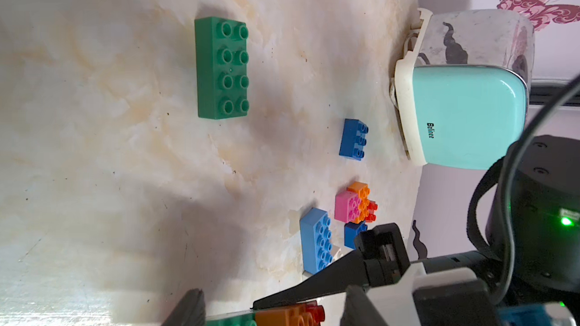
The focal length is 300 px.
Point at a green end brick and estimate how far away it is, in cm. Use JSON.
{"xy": [221, 35], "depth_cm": 19.1}
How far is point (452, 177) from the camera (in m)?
0.785
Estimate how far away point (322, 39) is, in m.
0.328
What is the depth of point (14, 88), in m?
0.131
